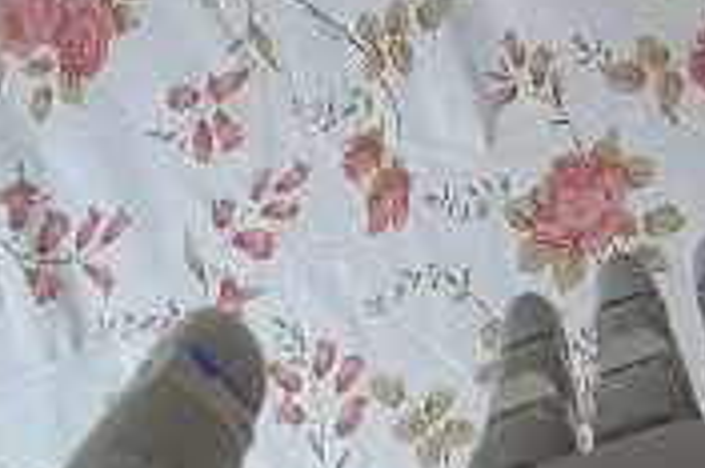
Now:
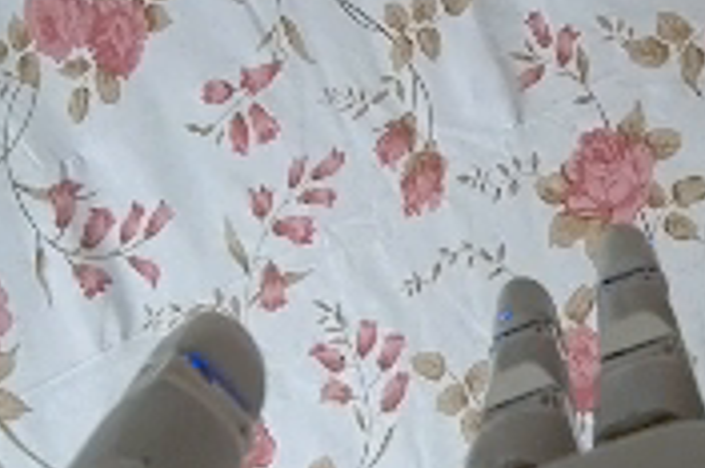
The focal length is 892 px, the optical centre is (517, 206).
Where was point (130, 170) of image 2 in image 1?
[88, 173]
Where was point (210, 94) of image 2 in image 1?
[175, 99]
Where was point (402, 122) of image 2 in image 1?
[370, 137]
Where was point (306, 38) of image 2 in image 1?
[276, 46]
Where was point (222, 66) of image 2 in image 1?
[188, 71]
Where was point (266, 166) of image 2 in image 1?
[229, 175]
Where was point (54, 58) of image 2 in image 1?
[17, 55]
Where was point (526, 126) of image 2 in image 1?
[498, 147]
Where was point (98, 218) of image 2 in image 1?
[54, 222]
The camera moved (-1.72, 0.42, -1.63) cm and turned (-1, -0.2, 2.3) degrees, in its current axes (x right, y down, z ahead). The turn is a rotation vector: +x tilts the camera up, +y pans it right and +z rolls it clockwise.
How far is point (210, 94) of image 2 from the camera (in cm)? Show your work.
In image 1: (175, 99)
Lens distortion: small, but non-square pixels can throw off triangulation
Depth ≈ 59.4 cm
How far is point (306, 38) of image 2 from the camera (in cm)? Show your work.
In image 1: (276, 46)
Lens distortion: small, but non-square pixels can throw off triangulation
Depth ≈ 58.7 cm
